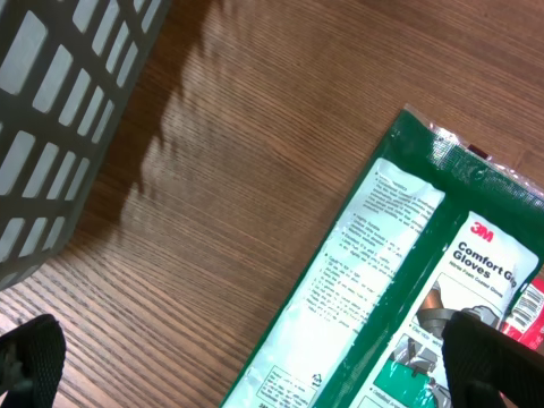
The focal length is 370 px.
From the lens, the surface at [203, 270] is about 25.5 centimeters away.
The z-distance from the camera to the surface at [326, 299] is 24.3 centimeters.
Comparing the surface at [20, 375] with the surface at [469, 209], the nearer to the camera is the surface at [20, 375].
In this image, the depth of the surface at [122, 313] is roughly 25.1 centimeters.
